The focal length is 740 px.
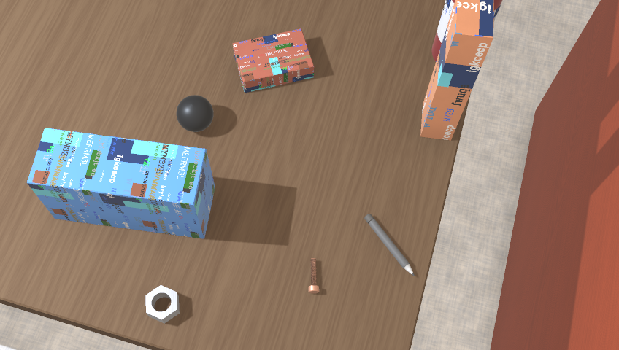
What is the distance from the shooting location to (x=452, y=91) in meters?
0.780

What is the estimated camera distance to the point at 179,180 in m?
0.739

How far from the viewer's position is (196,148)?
0.755m

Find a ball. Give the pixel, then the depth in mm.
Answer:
[195, 113], 839 mm

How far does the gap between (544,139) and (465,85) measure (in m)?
0.806

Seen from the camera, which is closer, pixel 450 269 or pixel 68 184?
pixel 68 184

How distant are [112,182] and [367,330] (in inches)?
11.92

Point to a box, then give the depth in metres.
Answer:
(123, 182), 0.737 metres

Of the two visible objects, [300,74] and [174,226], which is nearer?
[174,226]

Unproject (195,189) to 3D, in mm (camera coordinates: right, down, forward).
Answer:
(-113, 14, 735)

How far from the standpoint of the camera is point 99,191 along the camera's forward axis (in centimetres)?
73.2

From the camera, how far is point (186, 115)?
840 mm

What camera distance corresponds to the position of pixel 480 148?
1668 mm

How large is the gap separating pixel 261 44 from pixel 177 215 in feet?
0.831

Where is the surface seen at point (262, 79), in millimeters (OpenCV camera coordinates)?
(-56, -114, 880)

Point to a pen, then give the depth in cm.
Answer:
(388, 243), 81.0 cm

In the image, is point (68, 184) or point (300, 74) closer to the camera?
point (68, 184)

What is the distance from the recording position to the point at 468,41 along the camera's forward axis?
69.9 centimetres

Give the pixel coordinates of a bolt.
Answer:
[313, 286]

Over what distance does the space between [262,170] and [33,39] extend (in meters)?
0.340

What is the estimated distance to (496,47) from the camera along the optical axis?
1.785 m
